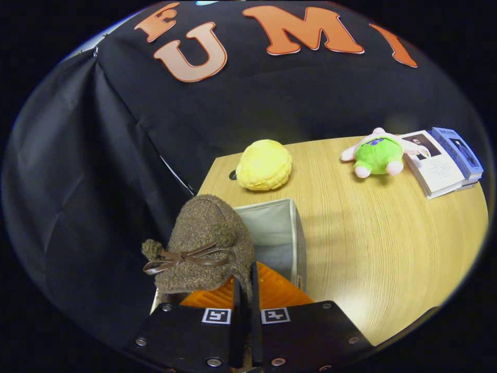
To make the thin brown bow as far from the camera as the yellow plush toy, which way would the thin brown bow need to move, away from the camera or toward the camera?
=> away from the camera
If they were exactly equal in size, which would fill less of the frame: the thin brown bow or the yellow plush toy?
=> the yellow plush toy
